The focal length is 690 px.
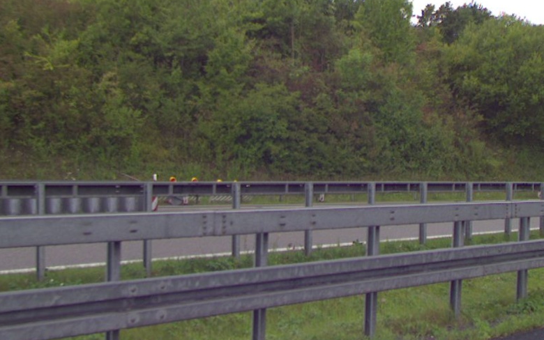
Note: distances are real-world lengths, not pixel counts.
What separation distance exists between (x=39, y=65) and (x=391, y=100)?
19.9 meters

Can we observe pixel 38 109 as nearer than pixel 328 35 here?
Yes

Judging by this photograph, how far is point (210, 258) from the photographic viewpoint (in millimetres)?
9053

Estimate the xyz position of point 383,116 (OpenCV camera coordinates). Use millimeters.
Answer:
(6739, -3134, 41553)

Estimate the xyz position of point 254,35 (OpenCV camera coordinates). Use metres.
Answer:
(-0.92, -7.20, 38.65)

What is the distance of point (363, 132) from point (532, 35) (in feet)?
60.2

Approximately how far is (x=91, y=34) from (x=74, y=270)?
30058 mm

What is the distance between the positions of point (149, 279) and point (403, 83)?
127 ft

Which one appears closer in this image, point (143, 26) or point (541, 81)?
point (143, 26)

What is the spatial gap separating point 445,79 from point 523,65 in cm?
806

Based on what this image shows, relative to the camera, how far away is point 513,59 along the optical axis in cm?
5209

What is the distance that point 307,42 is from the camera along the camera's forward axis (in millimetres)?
44987

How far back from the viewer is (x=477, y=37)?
51977 mm

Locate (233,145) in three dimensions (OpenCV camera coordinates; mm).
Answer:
(-1993, -1220, 36372)

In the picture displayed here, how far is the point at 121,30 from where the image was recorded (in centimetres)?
3835

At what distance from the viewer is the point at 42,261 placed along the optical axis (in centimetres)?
770

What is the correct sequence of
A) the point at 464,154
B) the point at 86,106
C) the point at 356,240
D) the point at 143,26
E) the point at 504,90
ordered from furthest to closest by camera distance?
the point at 504,90
the point at 464,154
the point at 143,26
the point at 86,106
the point at 356,240

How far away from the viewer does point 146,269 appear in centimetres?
853

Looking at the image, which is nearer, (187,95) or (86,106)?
(86,106)

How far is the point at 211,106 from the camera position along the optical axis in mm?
38185

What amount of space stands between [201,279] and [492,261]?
11.5 ft

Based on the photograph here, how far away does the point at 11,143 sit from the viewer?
107 ft

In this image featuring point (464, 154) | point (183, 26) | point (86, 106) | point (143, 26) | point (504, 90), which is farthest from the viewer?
point (504, 90)
